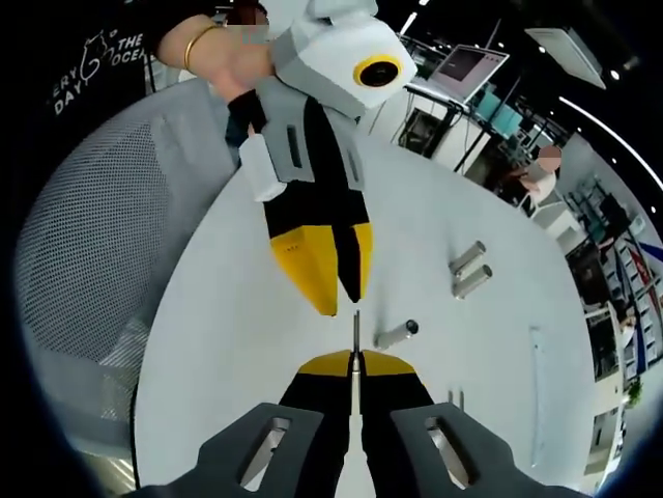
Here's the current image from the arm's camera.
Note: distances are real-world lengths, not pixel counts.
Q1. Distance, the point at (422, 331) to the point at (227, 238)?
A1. 25.3 centimeters

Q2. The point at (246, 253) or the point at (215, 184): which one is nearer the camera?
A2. the point at (246, 253)

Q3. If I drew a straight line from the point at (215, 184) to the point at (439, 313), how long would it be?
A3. 35.7 centimeters

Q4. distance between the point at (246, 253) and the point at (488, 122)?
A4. 189.0 centimeters

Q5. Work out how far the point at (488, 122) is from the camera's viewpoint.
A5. 122.6 centimeters

